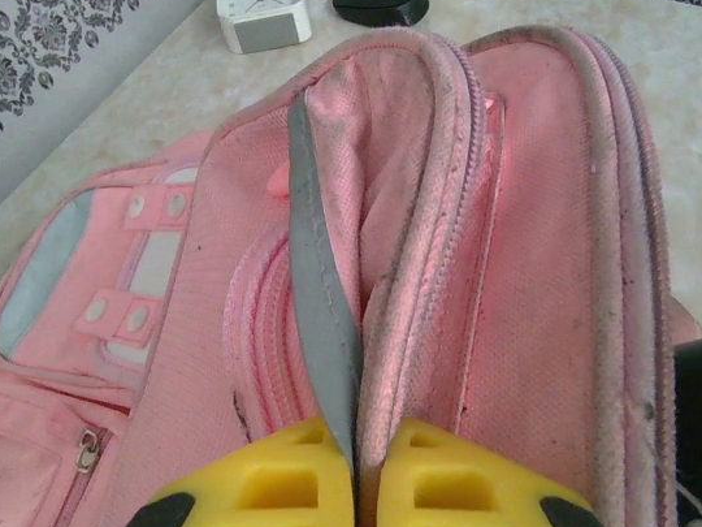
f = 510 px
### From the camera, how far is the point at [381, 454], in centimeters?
It's about 7.6 centimeters away.

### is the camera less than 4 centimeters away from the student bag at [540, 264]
No.

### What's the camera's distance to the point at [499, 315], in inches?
About 4.0 inches from the camera.

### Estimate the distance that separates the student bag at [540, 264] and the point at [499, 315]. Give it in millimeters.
It comes to 13 millimeters.

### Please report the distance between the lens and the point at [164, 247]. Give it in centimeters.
It's about 29.6 centimeters away.

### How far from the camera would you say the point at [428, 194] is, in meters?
Roughly 0.091 meters from the viewpoint.

